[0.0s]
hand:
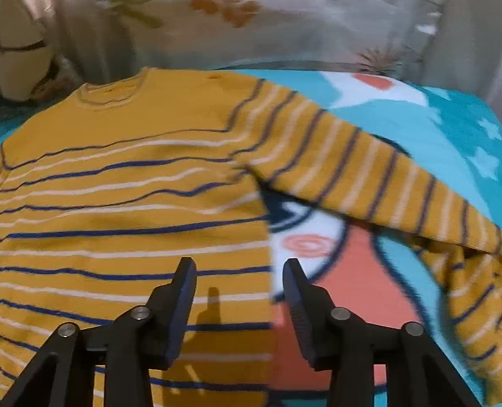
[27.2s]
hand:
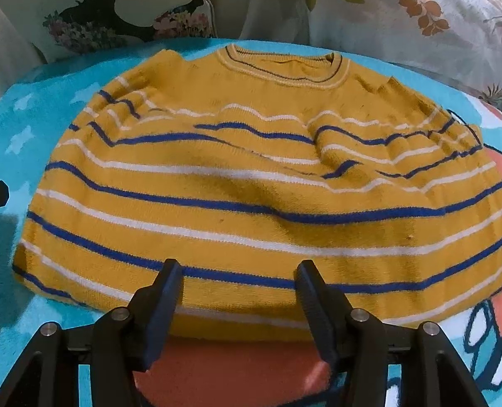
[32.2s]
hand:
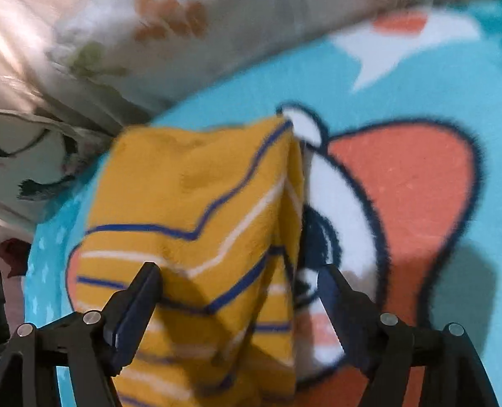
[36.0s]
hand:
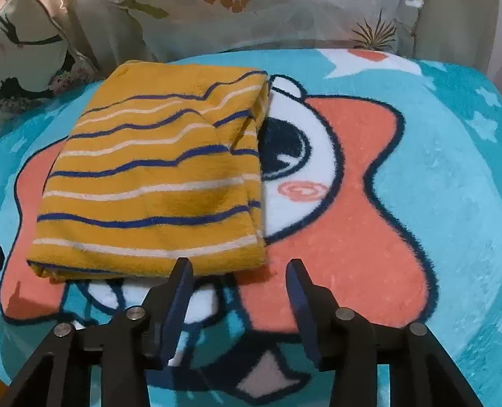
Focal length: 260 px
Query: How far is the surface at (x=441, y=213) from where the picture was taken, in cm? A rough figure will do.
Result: 17
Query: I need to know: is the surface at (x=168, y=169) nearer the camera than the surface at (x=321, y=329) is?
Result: no
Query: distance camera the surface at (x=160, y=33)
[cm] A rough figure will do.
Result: 32
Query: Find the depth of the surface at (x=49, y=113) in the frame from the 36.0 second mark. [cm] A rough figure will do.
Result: 36
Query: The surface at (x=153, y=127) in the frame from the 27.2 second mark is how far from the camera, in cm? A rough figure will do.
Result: 16
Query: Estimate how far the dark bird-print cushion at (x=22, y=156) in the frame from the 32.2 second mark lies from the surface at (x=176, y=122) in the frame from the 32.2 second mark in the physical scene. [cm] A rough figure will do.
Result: 29
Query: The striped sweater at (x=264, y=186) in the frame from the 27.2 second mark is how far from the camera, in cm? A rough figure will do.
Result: 13
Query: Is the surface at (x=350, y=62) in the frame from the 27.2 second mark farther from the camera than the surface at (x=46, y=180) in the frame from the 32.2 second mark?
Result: no
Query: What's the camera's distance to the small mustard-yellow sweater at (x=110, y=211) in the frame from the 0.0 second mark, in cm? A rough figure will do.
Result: 20
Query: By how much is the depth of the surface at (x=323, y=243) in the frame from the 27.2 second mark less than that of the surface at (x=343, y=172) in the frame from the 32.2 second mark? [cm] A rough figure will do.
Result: 3
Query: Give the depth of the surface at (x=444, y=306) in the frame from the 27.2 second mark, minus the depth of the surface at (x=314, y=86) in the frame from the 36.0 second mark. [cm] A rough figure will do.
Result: -16
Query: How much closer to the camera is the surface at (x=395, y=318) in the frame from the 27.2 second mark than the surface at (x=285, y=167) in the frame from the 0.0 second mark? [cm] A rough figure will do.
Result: 11
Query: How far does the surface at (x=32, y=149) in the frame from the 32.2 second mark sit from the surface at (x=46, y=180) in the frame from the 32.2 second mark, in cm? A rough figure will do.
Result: 9
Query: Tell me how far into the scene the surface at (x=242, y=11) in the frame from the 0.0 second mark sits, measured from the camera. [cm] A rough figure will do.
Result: 24
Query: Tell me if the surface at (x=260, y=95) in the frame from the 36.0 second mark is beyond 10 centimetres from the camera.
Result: yes
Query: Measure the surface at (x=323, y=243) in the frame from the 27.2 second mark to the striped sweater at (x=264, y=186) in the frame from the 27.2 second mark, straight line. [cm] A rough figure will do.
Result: 4
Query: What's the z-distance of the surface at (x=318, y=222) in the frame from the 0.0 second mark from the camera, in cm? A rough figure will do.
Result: 21
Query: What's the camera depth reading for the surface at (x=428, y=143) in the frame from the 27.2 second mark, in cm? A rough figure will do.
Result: 17
